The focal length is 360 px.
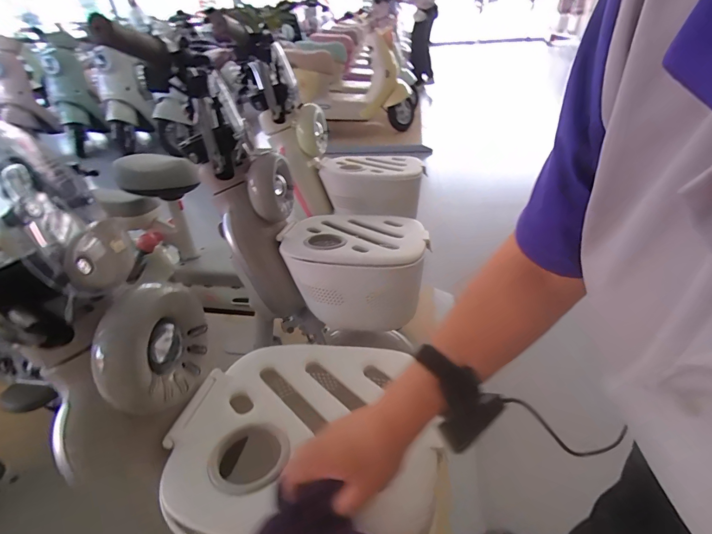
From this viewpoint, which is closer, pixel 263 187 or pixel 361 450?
pixel 361 450

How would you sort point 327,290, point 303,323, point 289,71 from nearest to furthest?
point 327,290
point 303,323
point 289,71

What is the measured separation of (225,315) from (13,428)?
0.664 meters

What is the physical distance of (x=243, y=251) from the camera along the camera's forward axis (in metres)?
0.807

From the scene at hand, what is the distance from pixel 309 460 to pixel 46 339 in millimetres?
319

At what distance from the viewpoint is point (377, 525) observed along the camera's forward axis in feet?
1.182

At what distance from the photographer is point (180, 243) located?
4.675ft

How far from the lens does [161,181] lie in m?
1.217

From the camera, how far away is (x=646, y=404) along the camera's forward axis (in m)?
0.202

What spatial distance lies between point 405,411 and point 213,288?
1.124 metres

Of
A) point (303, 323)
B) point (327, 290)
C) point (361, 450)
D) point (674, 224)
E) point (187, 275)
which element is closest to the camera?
point (674, 224)

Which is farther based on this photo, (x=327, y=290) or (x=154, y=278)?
(x=154, y=278)

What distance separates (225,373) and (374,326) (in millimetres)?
332

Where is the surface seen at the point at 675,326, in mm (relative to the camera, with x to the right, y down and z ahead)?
(160, 30, 182)

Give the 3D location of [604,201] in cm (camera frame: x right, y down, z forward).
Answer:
(15.5, -4.1, 22.7)

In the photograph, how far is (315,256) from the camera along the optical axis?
73.2 cm

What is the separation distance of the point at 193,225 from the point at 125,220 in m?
0.229

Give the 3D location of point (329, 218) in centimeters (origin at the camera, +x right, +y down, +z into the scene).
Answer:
(-7.0, -12.9, 95.6)

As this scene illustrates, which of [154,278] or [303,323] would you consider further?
[154,278]

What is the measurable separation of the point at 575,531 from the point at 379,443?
2.533 feet

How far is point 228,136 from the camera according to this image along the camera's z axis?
2.527 feet

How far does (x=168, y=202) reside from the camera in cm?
135.6

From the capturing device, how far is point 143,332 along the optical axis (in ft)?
1.410
